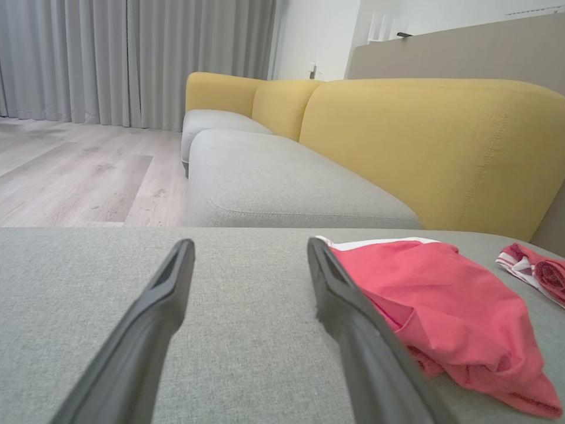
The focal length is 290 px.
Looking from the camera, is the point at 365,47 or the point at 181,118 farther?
the point at 181,118

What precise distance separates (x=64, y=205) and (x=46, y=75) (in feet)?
8.534

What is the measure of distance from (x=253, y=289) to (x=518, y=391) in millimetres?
214

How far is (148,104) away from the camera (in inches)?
125.04

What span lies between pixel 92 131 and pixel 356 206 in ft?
9.764

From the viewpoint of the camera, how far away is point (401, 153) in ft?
3.015

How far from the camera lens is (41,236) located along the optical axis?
12.87 inches

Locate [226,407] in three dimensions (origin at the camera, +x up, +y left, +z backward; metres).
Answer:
(-0.124, 0.035, -0.172)

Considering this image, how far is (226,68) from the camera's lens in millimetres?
3304

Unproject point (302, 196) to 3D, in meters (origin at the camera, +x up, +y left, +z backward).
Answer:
(0.035, -0.044, -0.683)

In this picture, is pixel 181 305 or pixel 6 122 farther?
pixel 6 122

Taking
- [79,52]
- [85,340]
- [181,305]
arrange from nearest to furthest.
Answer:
[181,305]
[85,340]
[79,52]

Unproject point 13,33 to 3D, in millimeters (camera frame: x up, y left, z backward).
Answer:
(1797, 2657, -2520)

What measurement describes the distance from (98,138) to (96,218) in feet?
5.723

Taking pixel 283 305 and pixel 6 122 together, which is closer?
pixel 283 305

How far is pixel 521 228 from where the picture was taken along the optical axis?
79.8 centimetres

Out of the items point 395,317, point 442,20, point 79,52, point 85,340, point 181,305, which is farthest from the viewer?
point 79,52

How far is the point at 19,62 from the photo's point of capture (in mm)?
2618

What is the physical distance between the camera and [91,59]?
283.2 cm

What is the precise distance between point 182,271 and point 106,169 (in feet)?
6.389

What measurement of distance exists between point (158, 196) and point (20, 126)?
2.212 metres

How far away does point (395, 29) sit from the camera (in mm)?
1784

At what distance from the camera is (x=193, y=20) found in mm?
3024
